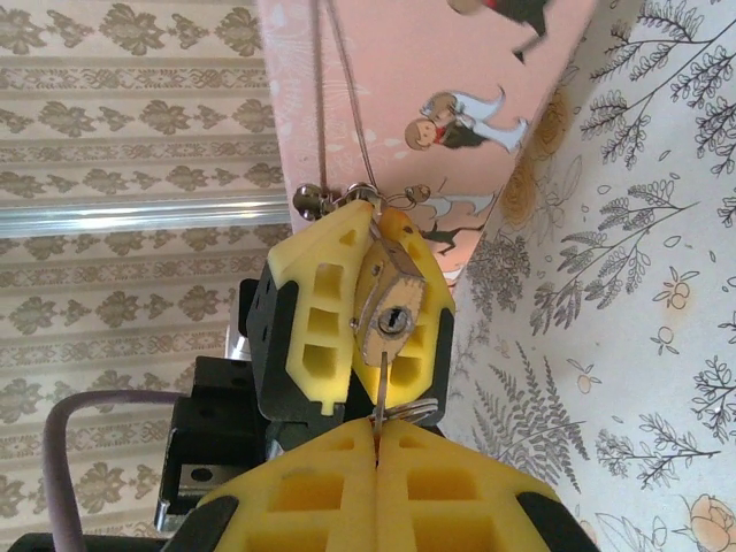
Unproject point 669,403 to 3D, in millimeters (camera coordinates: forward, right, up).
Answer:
(146, 98, -42)

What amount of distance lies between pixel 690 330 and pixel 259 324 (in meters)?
0.135

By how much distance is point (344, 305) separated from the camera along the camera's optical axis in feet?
0.441

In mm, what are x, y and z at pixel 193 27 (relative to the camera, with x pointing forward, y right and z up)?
(552, -221, 309)

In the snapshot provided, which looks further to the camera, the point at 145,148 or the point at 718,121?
the point at 145,148

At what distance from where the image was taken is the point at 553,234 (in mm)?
205

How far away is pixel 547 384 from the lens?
8.59 inches

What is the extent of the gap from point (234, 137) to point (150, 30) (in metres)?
0.201

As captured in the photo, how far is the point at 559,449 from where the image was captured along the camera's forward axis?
21.2cm

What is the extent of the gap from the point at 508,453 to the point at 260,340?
0.628 feet

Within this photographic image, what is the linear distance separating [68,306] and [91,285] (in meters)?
0.049

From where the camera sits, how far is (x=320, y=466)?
7.3 cm

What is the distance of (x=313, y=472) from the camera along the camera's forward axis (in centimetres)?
7.2

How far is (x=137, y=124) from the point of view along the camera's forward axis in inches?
26.59

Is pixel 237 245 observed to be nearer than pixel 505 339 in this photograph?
No

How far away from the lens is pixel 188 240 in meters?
0.847

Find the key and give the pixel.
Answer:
[382,385]

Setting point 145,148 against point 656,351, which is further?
point 145,148
